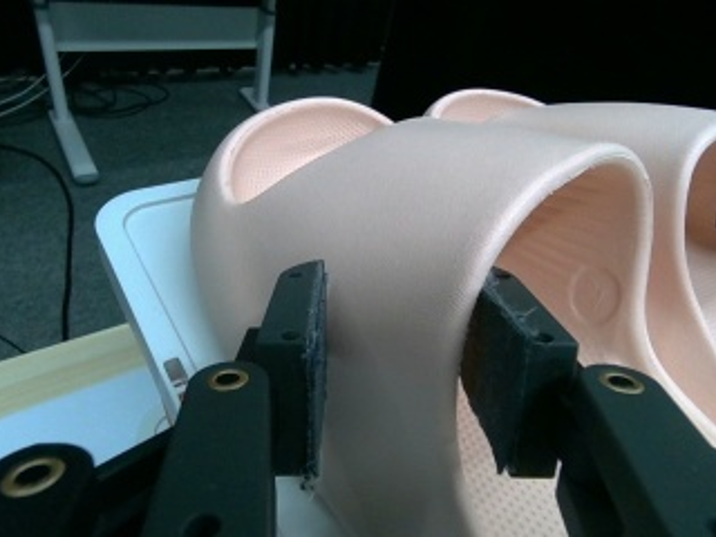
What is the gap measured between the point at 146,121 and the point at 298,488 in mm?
1958

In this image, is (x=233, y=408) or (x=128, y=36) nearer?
(x=233, y=408)

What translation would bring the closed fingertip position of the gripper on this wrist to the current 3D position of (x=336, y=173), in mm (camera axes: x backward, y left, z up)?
(-15, 14, 33)

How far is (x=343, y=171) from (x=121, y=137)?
182.5 cm

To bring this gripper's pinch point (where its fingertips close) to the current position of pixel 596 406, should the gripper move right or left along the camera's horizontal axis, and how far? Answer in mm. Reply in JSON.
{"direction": "right", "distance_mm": 23}

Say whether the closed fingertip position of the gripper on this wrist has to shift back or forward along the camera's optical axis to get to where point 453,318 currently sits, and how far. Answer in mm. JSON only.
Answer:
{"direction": "back", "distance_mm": 29}

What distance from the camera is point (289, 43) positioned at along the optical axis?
2326mm

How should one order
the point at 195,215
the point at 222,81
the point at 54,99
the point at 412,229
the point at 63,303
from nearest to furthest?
1. the point at 412,229
2. the point at 195,215
3. the point at 63,303
4. the point at 54,99
5. the point at 222,81

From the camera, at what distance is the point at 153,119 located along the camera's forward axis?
1826mm

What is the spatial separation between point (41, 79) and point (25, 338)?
46.14 inches

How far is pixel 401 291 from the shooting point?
0.090 meters

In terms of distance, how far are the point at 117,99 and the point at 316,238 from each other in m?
2.091

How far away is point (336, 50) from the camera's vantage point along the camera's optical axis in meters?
2.517

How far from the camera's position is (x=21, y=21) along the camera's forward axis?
5.300ft

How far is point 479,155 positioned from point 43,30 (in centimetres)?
178.9

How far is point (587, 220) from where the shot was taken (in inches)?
5.24

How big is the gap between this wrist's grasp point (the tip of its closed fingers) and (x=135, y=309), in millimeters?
85

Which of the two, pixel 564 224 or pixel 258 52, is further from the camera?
pixel 258 52

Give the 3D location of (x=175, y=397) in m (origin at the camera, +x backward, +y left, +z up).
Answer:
(-0.130, 0.049, -0.035)

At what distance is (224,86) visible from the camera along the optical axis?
2.140m

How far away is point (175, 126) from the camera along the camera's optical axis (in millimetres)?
1826

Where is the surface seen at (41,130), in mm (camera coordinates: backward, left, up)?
(-1621, 1074, 467)

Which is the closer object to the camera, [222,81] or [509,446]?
[509,446]

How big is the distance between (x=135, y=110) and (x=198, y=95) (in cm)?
29.1

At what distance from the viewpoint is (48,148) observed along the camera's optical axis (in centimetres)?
156.4

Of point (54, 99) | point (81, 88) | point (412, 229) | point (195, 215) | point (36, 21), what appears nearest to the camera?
point (412, 229)

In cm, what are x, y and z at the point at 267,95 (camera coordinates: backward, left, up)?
(-201.4, 37.8, 72.1)
